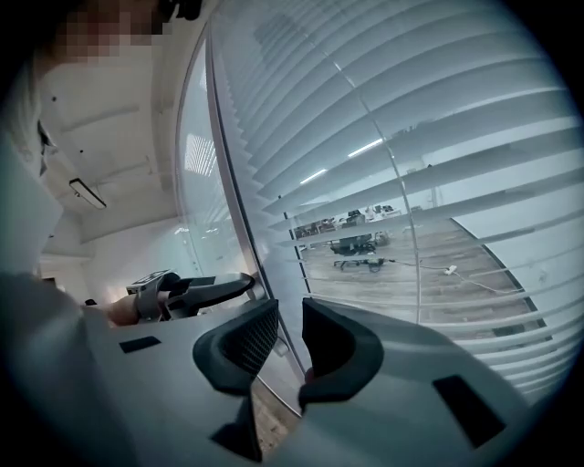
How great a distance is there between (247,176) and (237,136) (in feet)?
0.194

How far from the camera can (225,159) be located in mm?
160

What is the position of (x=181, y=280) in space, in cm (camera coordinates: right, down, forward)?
(-14.5, 6.6, 14.9)

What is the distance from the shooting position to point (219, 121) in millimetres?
157

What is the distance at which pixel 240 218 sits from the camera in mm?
162

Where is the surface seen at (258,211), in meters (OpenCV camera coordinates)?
(-0.036, -0.022, 0.152)

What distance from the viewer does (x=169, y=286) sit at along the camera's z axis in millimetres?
139

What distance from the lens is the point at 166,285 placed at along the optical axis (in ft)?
0.454

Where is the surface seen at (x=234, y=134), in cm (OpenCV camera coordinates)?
(-7.2, -12.5, 15.0)

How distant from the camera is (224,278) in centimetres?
15.6

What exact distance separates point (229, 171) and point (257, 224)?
0.082 metres

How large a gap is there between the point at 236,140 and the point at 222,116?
6.2cm

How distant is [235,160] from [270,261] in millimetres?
132

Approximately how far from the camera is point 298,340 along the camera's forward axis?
0.154 metres

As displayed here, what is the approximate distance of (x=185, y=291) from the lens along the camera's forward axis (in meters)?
0.135

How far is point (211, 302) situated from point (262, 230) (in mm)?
106

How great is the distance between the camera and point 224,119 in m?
0.153
